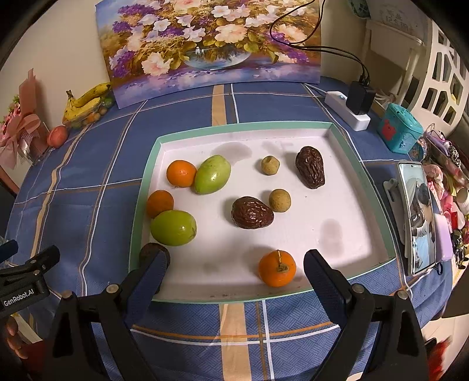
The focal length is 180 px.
Q: To slide the tray at (339, 219) toward the centre of the photo, which side of it should you push on, right or left?
A: right
Q: Suppose someone pokes the tray at (339, 219) so it slides left in the picture; does it go away from the centre or toward the centre of the frame?
A: toward the centre
Q: Which of the green fruit at (173, 228) or the small tan fruit at (279, 199) could be slid right, as the camera sees it, without getting any closer to the other?
A: the small tan fruit
